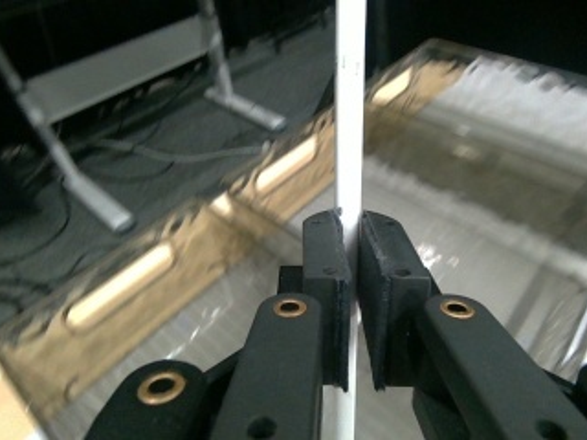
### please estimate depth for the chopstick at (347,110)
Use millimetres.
Looks like 96 mm.

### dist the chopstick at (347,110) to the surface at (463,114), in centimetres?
The distance is about 45.0 cm.

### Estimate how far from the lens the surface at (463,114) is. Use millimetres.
Maybe 486 mm.

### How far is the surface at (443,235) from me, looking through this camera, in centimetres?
Approximately 35.4 cm.

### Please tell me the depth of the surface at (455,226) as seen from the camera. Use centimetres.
I'd say 35.9 cm.

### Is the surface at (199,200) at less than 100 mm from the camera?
nope

